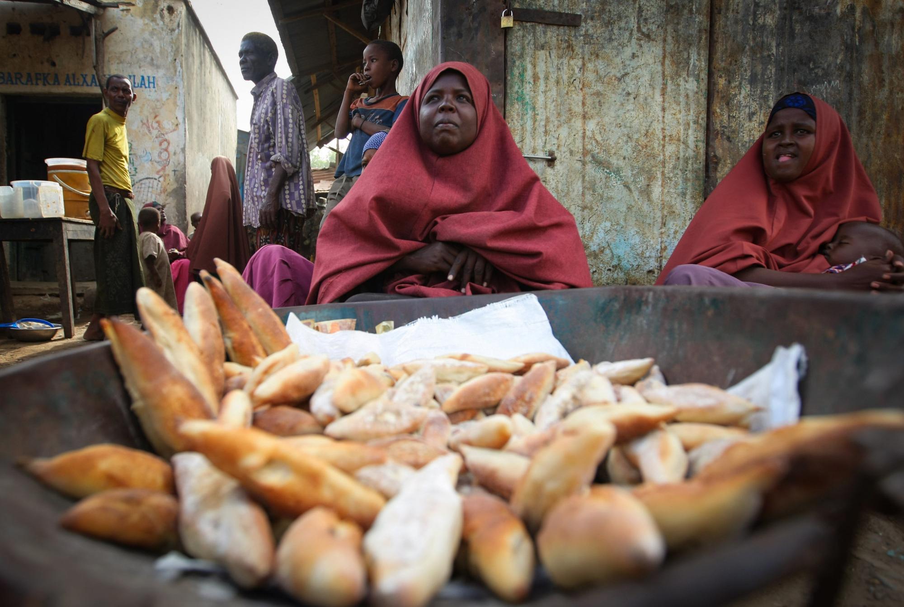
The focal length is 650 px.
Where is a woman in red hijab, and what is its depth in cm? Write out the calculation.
Pixel: (448, 206)
Endpoints: (318, 238), (543, 187)
Span in the image = √((543 − 318)² + (238 − 187)²) = 231 px
Real span ≈ 52.5 cm
Distance from the camera = focal length × real span / span in the image = 650 × 52.5 / 231 = 147.7 cm
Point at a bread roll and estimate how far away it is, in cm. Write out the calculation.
Pixel: (282, 472)
Endpoints: (181, 428), (376, 513)
Span in the image = √((376 − 181)² + (513 − 428)²) = 213 px
Real span ≈ 16.4 cm
Distance from the camera = focal length × real span / span in the image = 650 × 16.4 / 213 = 50.0 cm
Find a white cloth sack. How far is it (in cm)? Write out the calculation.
Pixel: (443, 334)
Endpoints: (294, 342), (551, 329)
Span in the image = √((551 − 294)² + (342 − 329)²) = 257 px
Real span ≈ 40.2 cm
Distance from the camera = focal length × real span / span in the image = 650 × 40.2 / 257 = 101.7 cm
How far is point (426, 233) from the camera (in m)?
1.485
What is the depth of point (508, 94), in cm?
220.5
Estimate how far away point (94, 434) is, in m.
0.640
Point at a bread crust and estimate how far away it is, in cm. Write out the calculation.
Pixel: (100, 470)
Endpoints: (19, 464), (171, 472)
Span in the image = √((171 − 19)² + (472 − 464)²) = 152 px
Real span ≈ 12.5 cm
Distance from the camera = focal length × real span / span in the image = 650 × 12.5 / 152 = 53.5 cm
